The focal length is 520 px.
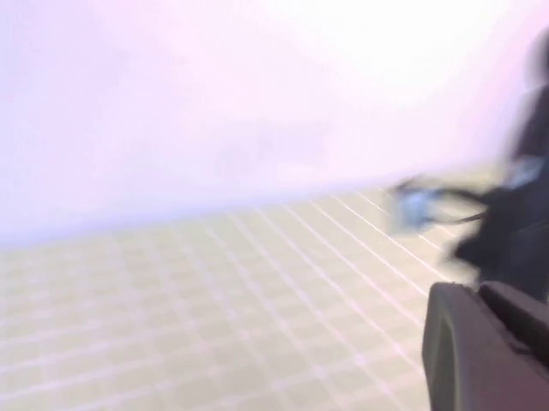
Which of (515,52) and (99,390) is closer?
(99,390)

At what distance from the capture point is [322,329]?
0.564m

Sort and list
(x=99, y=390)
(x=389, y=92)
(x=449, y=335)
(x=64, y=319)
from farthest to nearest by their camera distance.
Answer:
(x=389, y=92)
(x=64, y=319)
(x=99, y=390)
(x=449, y=335)

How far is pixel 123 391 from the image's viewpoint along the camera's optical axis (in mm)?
477

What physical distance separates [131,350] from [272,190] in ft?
1.251

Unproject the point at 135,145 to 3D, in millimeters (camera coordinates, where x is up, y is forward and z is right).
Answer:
(91, 699, -182)

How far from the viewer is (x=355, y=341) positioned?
548 millimetres

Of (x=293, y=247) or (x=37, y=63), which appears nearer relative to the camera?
(x=37, y=63)

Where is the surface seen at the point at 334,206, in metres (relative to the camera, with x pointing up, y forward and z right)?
(0.009, 0.843, 0.104)

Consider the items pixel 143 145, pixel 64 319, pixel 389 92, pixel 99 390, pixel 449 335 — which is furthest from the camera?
pixel 389 92

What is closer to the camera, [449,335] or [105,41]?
[449,335]

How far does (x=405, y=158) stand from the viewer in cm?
92.1

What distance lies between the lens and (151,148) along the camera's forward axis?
71.0 centimetres

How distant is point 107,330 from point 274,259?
0.770 ft

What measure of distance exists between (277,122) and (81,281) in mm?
354

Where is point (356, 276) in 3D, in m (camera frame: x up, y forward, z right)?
(-0.081, 0.660, 0.108)

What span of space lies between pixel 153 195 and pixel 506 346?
0.697 m

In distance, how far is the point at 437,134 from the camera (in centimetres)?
92.0

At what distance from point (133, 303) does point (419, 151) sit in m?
0.574

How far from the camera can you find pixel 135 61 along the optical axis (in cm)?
64.3

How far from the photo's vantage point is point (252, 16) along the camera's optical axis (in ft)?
2.211

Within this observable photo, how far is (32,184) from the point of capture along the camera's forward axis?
66.7 centimetres

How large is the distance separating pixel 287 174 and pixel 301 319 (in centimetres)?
31.1
